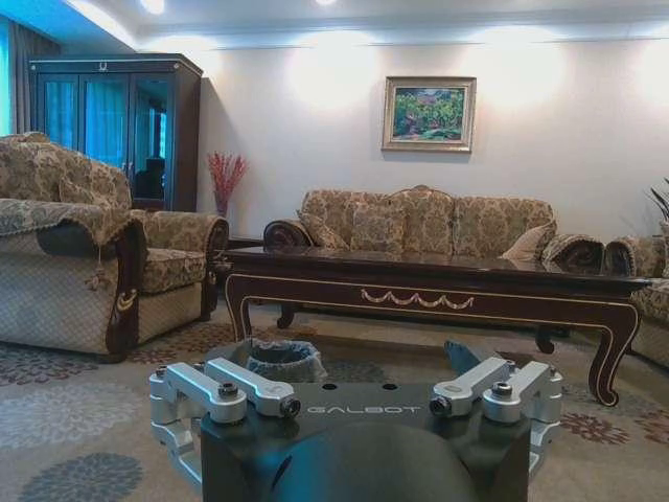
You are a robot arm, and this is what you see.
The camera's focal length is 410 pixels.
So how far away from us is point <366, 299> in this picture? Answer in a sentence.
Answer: Point <366, 299> appears at a camera distance of 1.73 meters.
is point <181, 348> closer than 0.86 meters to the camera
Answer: no
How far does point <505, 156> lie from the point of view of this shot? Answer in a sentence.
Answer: The picture puts point <505, 156> at a depth of 3.57 meters.
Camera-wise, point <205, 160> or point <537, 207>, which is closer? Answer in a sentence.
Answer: Depth-wise, of point <205, 160> and point <537, 207>, the nearer is point <537, 207>.
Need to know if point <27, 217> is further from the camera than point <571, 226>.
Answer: no
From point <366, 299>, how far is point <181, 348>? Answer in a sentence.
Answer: The Euclidean distance from point <366, 299> to point <181, 348> measures 0.98 meters.
